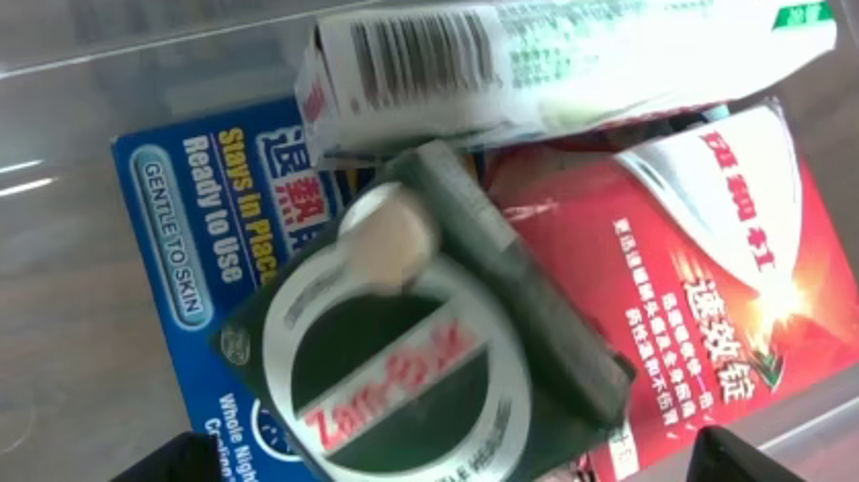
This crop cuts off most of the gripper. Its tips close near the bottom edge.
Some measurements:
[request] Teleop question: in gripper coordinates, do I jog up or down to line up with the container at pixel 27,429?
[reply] down
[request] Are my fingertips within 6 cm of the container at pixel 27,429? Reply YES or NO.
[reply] NO
